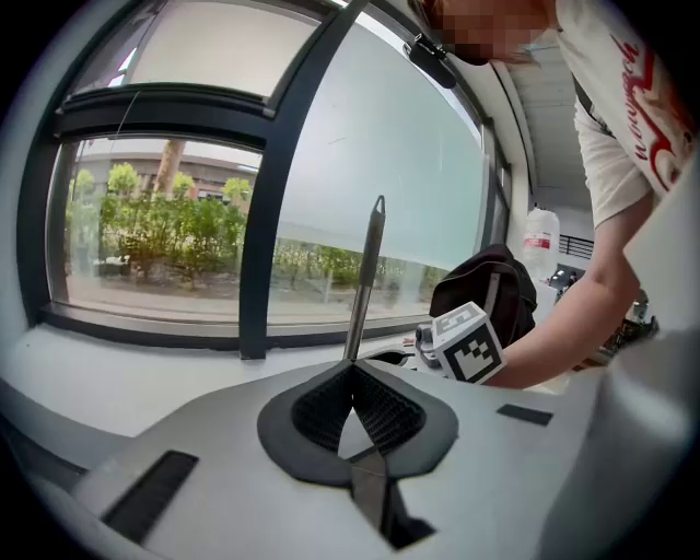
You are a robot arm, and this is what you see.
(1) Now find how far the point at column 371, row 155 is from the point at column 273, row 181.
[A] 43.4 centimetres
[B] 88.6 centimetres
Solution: A
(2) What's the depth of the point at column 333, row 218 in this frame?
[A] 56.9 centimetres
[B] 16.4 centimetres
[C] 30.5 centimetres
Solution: A
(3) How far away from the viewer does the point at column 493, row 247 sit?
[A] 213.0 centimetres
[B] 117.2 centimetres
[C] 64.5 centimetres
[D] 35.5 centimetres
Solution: D
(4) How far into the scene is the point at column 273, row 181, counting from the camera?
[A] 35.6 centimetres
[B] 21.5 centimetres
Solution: A
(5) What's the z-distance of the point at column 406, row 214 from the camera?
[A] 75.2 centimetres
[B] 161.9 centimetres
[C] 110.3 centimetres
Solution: A
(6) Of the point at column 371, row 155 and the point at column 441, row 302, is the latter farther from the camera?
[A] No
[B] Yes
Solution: A
